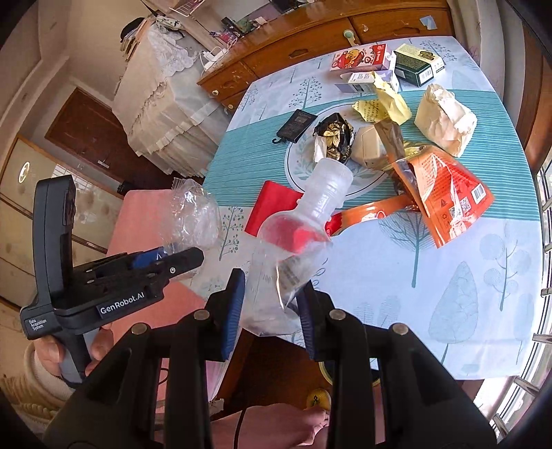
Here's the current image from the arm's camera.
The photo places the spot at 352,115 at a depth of 31.9 cm.
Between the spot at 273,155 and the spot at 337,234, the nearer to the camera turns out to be the spot at 337,234.
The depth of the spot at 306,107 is 39.9 cm.
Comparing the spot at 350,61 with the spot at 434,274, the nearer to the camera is the spot at 434,274.
